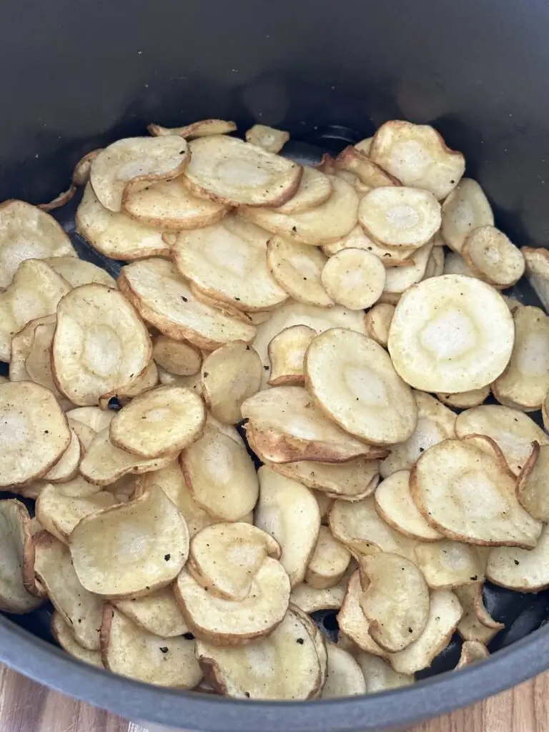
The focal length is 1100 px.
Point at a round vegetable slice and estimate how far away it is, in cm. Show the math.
Location: (471, 497)
Endpoints: (420, 457), (535, 545)
Span in the image = sqrt((535 - 420)**2 + (545 - 457)**2) = 145 px
Actual span ~ 4.7 cm
Distance = focal length * actual span / span in the image = 1100 * 4.7 / 145 = 35.7 cm
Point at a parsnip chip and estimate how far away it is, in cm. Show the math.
Location: (178, 307)
Endpoints: (121, 271), (249, 340)
Span in the image = sqrt((249 - 121)**2 + (340 - 271)**2) = 145 px
Actual span ~ 5.1 cm
Distance = focal length * actual span / span in the image = 1100 * 5.1 / 145 = 38.7 cm
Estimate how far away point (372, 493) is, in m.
0.37
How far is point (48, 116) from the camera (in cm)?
41.2
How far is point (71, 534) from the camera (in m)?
0.34
